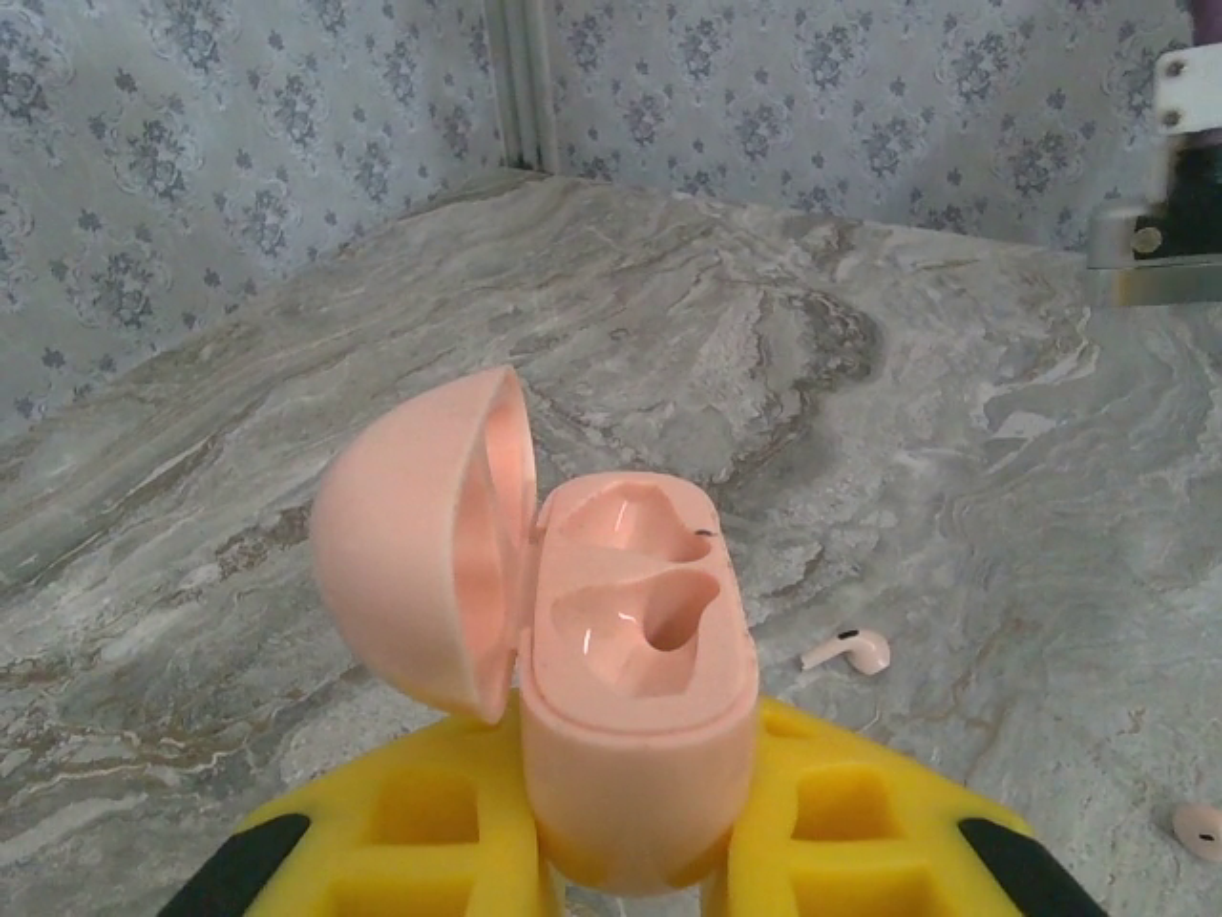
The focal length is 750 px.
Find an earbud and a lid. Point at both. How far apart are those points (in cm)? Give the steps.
Earbud: pixel (867, 650), depth ≈ 27.3 cm
Lid: pixel (422, 516), depth ≈ 5.7 cm
Offset across the image ≈ 12.4 cm
Depth offset = 27.3 - 5.7 = 21.6 cm
Straight-line distance = √(offset across the image² + depth offset²) = √(12.4² + 21.6²) = 24.9 cm
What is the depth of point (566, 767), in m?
0.057
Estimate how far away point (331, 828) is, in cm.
6.1
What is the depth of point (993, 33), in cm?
54.7
